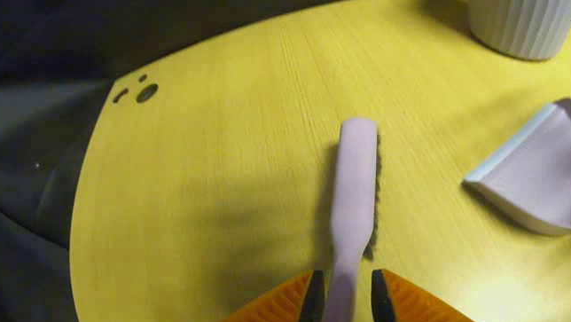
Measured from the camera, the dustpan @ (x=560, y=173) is 157mm away.
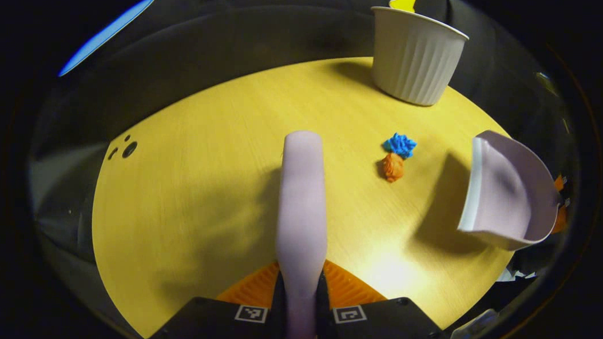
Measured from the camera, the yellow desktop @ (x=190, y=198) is 205mm away.
